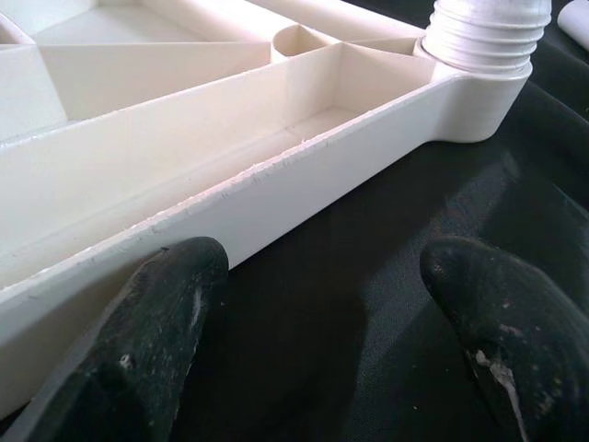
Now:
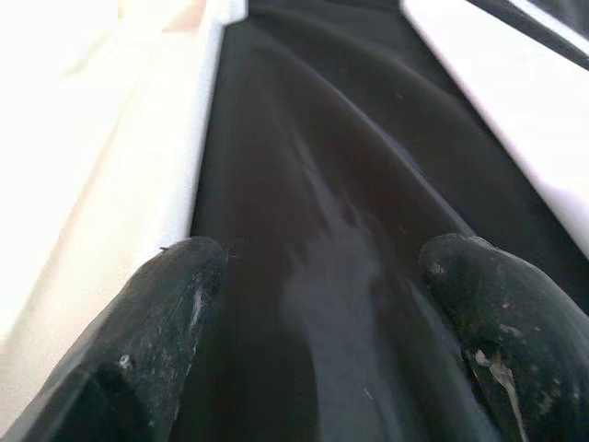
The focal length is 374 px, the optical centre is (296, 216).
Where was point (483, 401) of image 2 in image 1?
on the gripper
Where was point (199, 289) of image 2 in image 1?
on the gripper
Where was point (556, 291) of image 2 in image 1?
on the gripper
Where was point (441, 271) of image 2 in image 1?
on the gripper
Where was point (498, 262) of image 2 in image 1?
on the gripper
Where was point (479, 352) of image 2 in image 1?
on the gripper
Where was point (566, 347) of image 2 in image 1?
on the gripper
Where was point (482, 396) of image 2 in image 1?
on the gripper
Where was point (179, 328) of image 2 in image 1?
on the gripper
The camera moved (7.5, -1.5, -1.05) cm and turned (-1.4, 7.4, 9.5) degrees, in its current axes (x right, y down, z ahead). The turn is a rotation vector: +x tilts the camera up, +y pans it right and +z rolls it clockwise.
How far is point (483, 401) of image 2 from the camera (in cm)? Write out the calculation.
Match in image 1: it moves with the camera, so can't triangulate
Depth by eye: about 8.4 cm
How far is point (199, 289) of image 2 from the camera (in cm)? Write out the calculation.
Match in image 1: it moves with the camera, so can't triangulate
Depth by eye: about 7.7 cm
